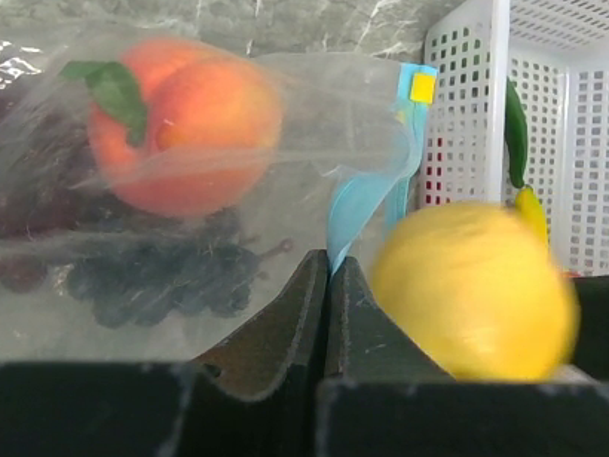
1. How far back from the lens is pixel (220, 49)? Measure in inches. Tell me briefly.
The scene depth at pixel (220, 49) is 13.4in.
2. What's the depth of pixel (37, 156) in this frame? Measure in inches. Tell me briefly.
Measured from the camera, pixel (37, 156) is 11.9in away.
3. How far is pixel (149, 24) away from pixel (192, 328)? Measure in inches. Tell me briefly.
Measured in 3D, the distance from pixel (149, 24) to pixel (192, 328) is 7.0in.
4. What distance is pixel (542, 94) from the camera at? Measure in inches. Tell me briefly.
From the viewpoint of this photo, pixel (542, 94) is 20.1in away.
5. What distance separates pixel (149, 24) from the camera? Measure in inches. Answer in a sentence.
From where the picture was taken, pixel (149, 24) is about 12.8in away.
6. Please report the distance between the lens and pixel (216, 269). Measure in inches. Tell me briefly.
Pixel (216, 269) has a depth from the camera of 14.3in.
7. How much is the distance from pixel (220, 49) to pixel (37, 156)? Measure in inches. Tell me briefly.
Between pixel (220, 49) and pixel (37, 156), the distance is 4.5in.
